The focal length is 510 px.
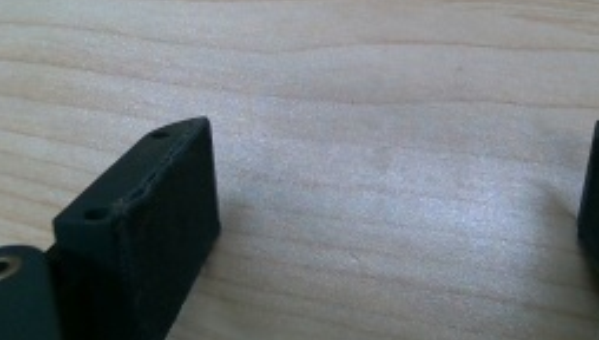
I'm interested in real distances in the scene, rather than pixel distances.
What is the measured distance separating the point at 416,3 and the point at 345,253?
0.217ft

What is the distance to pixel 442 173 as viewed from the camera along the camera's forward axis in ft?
0.347

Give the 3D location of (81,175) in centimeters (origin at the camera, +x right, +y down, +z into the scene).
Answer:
(-4.5, 0.1, 11.4)

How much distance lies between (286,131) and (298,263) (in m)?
0.029

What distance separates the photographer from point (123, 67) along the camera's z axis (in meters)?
0.125

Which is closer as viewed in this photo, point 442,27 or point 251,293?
point 251,293

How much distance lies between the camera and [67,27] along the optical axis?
0.131 meters

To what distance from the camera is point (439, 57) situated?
11.8cm

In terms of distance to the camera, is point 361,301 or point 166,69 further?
point 166,69

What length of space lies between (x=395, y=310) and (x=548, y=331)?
28 millimetres

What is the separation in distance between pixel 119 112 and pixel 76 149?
0.039 feet

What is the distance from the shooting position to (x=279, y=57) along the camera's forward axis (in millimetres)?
122

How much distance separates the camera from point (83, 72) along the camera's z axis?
12.5 centimetres

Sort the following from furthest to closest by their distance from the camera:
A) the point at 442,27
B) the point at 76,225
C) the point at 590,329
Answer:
the point at 442,27 → the point at 590,329 → the point at 76,225

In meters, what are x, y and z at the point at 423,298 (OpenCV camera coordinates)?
(0.023, 0.024, 0.096)

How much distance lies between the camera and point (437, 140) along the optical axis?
10.9 centimetres

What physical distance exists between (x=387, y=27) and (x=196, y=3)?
0.160 feet

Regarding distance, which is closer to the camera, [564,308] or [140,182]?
[140,182]

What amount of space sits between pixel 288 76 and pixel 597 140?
0.221ft

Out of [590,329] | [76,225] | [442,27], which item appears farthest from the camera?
[442,27]

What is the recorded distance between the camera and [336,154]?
110mm

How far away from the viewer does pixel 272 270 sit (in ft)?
0.333

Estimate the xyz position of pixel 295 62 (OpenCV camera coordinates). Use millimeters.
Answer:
(-1, -25, 121)
